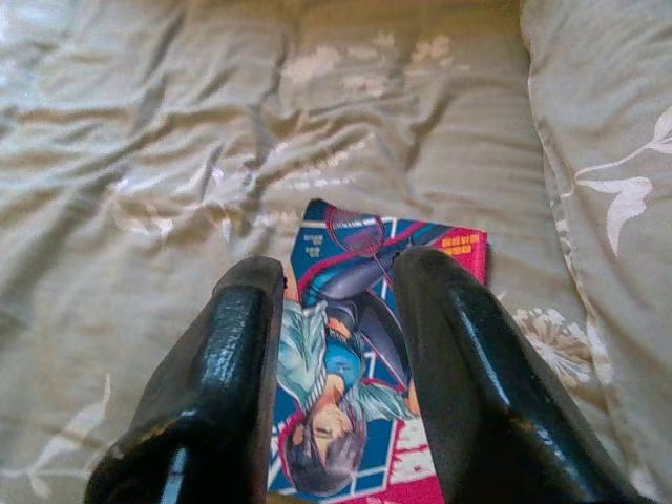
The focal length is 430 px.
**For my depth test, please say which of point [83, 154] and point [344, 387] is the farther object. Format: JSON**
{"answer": "point [83, 154]"}

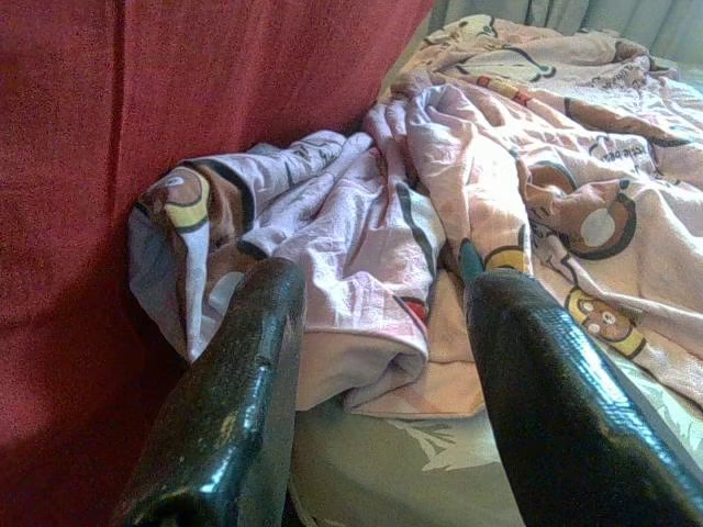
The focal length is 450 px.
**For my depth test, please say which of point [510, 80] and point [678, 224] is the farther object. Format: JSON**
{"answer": "point [510, 80]"}

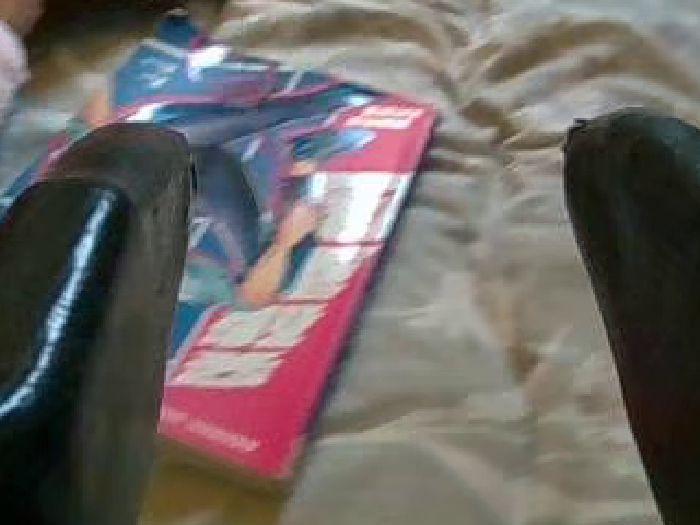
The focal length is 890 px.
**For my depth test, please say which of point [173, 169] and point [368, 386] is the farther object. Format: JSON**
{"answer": "point [368, 386]"}

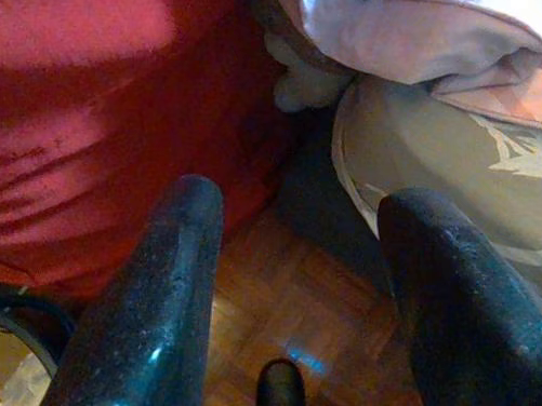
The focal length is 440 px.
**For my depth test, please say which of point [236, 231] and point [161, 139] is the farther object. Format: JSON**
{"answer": "point [236, 231]"}

